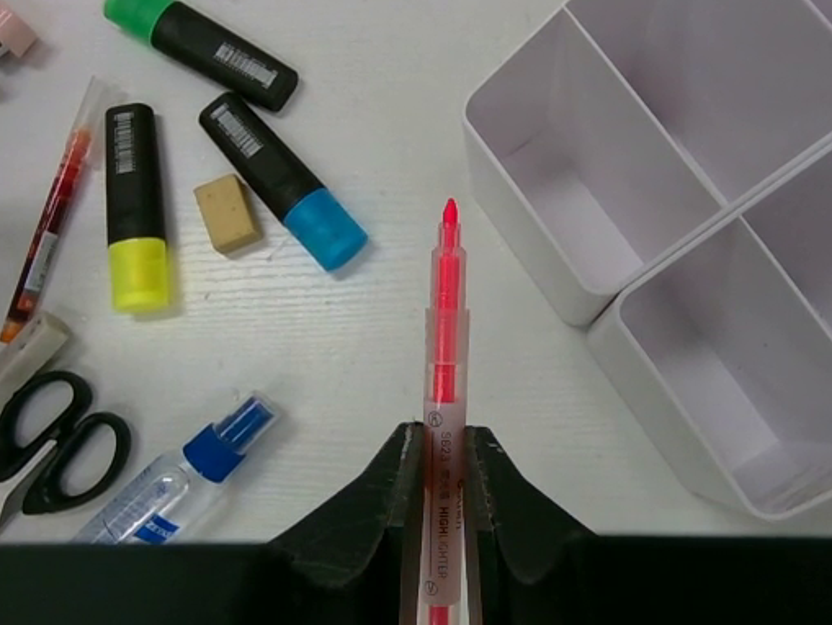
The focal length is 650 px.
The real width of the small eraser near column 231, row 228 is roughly 2.1 cm.
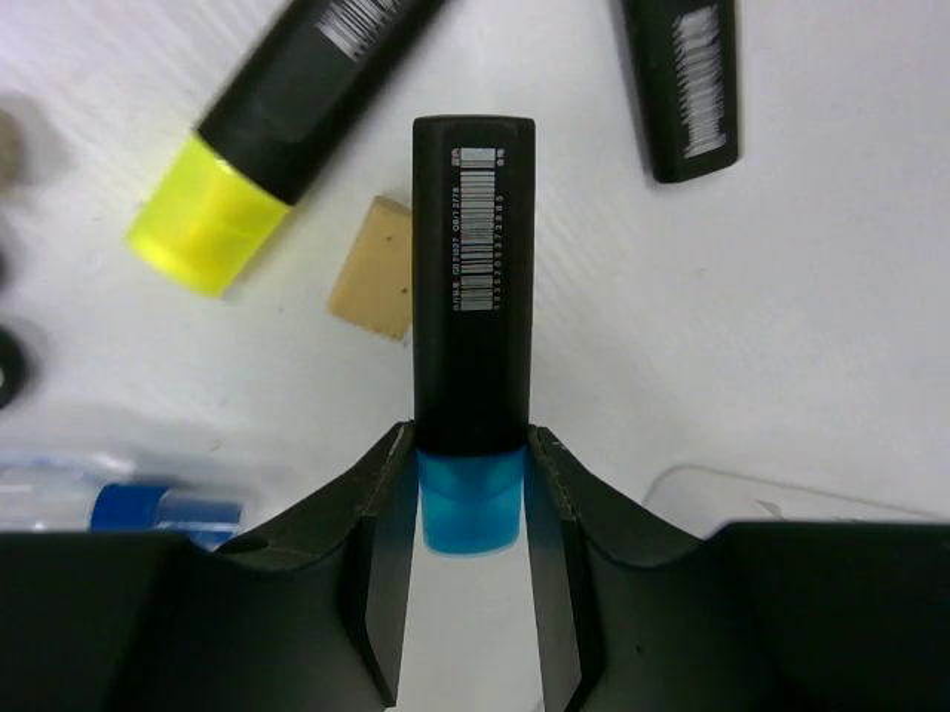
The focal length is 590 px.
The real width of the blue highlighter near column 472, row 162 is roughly 2.5 cm.
